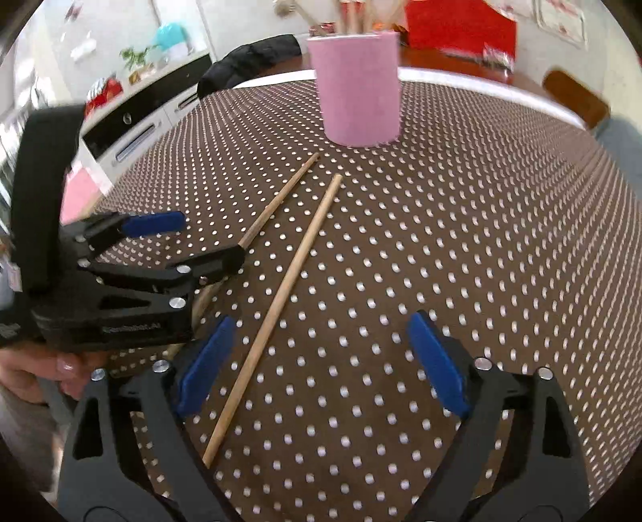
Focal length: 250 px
### how far is it the spot at pixel (368, 108) to the spot at pixel (222, 210)
Options: 24.4 centimeters | 15.5 centimeters
15.5 centimeters

### Let me know whether the spot at pixel (125, 194) is farther from the camera than 50 centimeters.
Options: No | Yes
No

### Is it the case that the spot at pixel (222, 210) lies farther from the camera than the spot at pixel (250, 125)?
Options: No | Yes
No

